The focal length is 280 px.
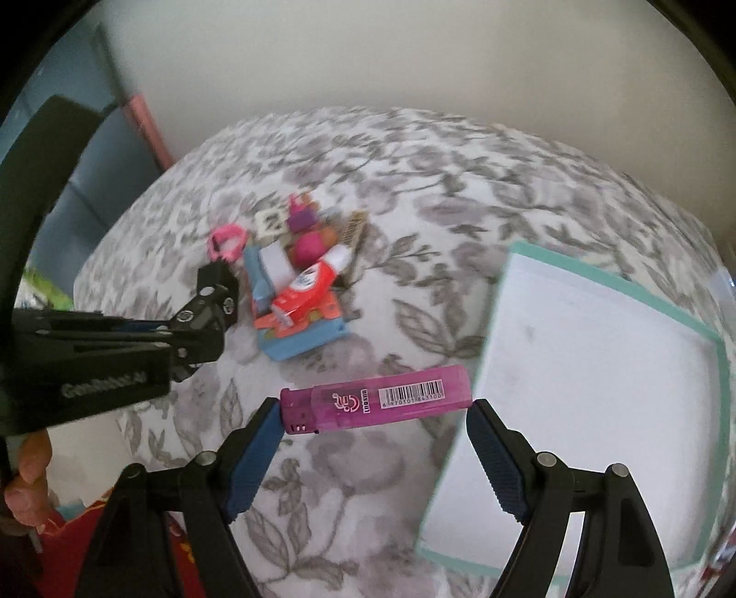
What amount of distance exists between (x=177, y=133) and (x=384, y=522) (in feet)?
5.27

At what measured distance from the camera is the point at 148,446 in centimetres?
19.0

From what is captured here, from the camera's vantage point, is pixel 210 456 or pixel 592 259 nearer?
pixel 210 456

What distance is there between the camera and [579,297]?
0.20m

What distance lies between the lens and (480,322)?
208 millimetres

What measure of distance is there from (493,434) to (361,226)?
0.713 feet

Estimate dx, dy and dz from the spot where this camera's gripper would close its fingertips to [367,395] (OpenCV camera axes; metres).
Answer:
(-0.003, -0.008, -0.020)

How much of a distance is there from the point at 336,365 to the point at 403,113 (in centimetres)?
49.1

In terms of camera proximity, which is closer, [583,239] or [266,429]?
[266,429]

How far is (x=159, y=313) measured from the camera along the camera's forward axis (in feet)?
0.89

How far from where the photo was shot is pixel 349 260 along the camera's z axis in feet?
0.73

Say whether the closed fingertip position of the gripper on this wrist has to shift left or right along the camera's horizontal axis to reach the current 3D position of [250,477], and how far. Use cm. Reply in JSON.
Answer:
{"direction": "left", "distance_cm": 4.0}

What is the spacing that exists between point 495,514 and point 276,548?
0.15m

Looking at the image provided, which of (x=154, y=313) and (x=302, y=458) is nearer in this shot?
(x=302, y=458)

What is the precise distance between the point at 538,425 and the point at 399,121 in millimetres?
503

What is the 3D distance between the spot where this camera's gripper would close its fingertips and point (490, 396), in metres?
0.09

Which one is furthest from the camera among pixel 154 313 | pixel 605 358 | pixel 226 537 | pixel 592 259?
pixel 154 313

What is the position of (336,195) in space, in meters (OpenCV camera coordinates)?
(-0.044, -0.154, 0.312)

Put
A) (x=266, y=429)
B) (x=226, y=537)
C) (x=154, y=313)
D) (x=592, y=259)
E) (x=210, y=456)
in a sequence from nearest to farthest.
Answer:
(x=226, y=537) → (x=210, y=456) → (x=266, y=429) → (x=592, y=259) → (x=154, y=313)

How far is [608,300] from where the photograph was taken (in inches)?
7.45

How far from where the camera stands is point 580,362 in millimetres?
173

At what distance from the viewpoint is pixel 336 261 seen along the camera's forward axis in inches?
8.30

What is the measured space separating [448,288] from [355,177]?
0.668 feet

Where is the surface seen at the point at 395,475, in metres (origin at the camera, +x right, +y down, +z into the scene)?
(0.015, 0.098, 0.165)

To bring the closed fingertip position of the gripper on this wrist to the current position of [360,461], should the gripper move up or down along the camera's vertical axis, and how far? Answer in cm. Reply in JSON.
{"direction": "down", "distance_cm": 5.4}

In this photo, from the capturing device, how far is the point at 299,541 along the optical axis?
14.7cm

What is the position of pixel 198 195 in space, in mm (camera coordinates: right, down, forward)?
(-314, -231, 401)
